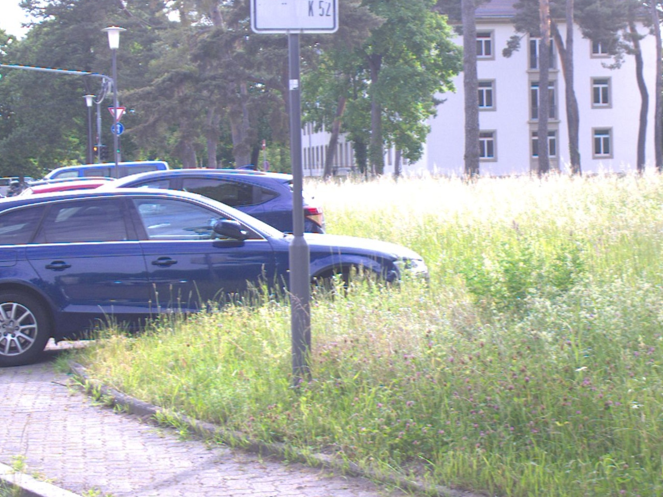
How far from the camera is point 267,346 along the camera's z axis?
1126 cm

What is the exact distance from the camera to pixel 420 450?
27.7 feet

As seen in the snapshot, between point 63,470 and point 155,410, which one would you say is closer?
point 63,470

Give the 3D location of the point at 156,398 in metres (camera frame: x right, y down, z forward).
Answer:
(-1.09, 0.93, 11.06)

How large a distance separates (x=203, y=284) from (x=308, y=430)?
570 cm

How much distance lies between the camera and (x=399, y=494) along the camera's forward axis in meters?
8.00

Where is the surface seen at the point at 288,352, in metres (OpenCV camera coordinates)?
(-0.27, 0.65, 11.16)

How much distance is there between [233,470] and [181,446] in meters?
0.89

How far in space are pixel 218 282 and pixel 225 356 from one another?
3.43m

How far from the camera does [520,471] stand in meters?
7.86

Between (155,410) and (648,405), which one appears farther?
(155,410)

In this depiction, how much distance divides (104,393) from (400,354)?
301cm

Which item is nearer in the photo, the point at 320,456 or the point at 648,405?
the point at 648,405

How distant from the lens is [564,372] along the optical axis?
845 cm

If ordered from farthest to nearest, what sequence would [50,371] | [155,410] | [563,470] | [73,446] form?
[50,371] → [155,410] → [73,446] → [563,470]

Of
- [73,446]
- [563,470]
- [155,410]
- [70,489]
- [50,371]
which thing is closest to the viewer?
[563,470]

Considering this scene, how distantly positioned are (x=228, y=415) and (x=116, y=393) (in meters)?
1.78

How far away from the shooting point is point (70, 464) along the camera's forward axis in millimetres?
9407

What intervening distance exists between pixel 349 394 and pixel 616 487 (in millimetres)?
2410

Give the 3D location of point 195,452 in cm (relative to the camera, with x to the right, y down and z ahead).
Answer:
(-73, 109, 957)

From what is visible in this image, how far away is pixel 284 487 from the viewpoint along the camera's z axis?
8.44 m

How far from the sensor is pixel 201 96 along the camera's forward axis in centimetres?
7286

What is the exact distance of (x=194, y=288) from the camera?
14811mm
